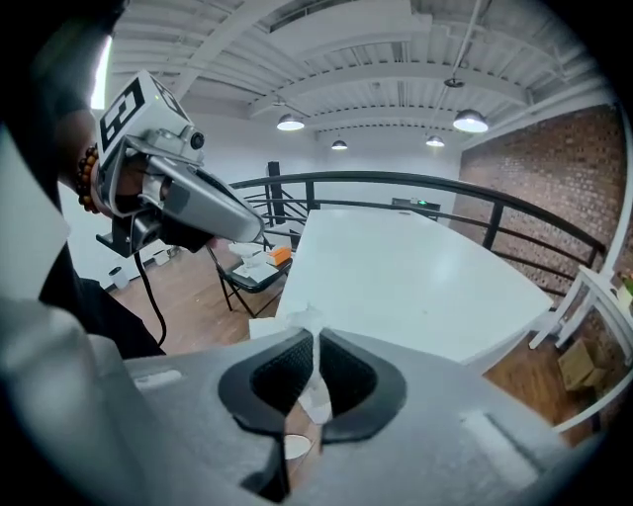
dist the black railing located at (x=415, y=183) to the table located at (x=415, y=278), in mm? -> Straight-line distance, the black railing located at (x=415, y=183) to the table located at (x=415, y=278): 862 millimetres.
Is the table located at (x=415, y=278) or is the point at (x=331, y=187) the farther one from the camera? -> Depth comparison of the table located at (x=415, y=278) and the point at (x=331, y=187): the farther is the point at (x=331, y=187).
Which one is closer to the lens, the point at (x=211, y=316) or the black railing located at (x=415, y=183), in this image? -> The point at (x=211, y=316) and the black railing located at (x=415, y=183) differ in depth, and the closer of them is the black railing located at (x=415, y=183).
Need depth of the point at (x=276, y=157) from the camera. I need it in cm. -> The range from the camera to the point at (x=276, y=157) is 375.0 centimetres.
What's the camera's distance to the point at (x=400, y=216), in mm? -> Relative to the camera, the point at (x=400, y=216) sits at a depth of 653 millimetres.
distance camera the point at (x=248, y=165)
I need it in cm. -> The camera sees the point at (x=248, y=165) at a depth of 314.5 centimetres.
